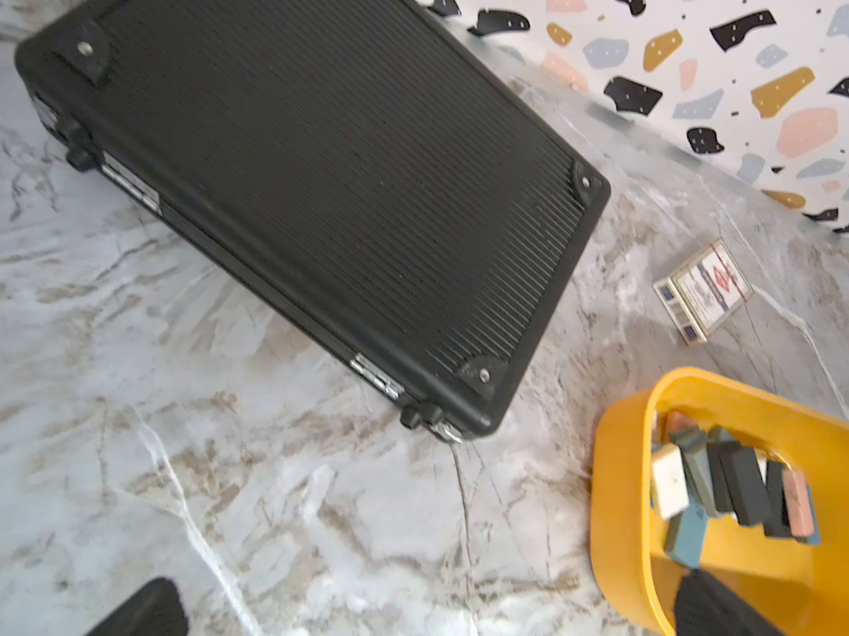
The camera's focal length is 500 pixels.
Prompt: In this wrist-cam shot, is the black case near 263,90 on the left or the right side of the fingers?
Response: left

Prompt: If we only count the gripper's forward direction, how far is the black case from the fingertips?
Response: 23.3cm

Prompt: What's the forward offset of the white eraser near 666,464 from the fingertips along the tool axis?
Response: 19.9cm

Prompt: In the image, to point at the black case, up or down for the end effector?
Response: up

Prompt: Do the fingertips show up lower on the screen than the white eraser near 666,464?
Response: yes

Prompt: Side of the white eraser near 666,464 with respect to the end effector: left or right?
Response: right

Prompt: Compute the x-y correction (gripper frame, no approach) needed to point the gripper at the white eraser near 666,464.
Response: right 16.1cm, then down 14.9cm

